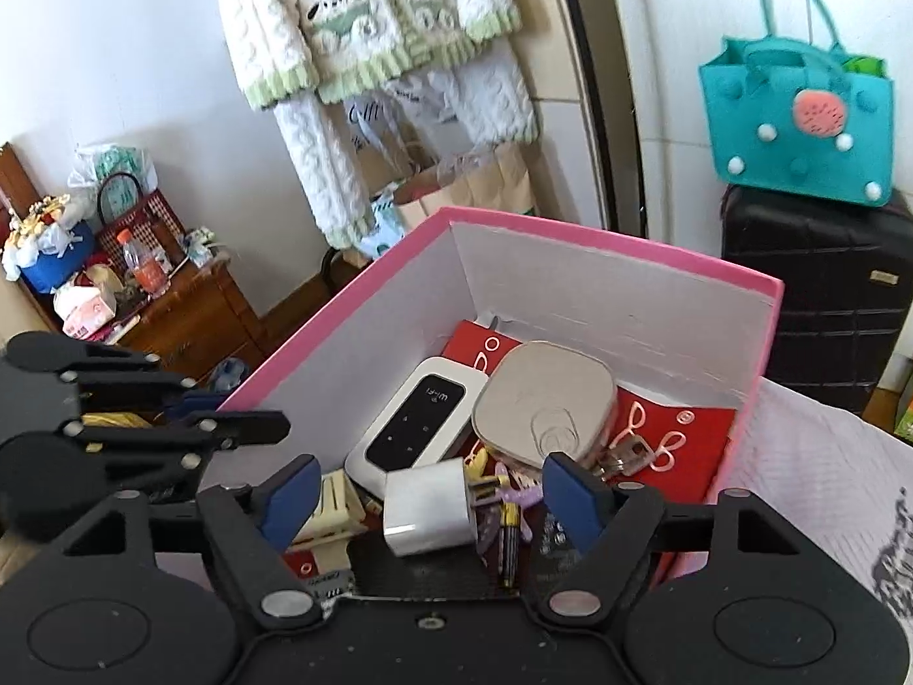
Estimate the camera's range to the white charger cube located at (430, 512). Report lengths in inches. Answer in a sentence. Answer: The range from the camera to the white charger cube located at (430, 512) is 8.4 inches.
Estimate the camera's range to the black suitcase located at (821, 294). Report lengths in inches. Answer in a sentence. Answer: The range from the camera to the black suitcase located at (821, 294) is 21.9 inches.
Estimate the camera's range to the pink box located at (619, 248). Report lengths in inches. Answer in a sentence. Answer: The range from the camera to the pink box located at (619, 248) is 8.8 inches.
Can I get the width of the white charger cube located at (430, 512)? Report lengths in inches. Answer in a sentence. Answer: Width-wise, the white charger cube located at (430, 512) comes in at 1.6 inches.
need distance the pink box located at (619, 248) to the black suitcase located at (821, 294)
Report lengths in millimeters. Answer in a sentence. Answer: Taking depth into account, the pink box located at (619, 248) and the black suitcase located at (821, 294) are 608 millimeters apart.
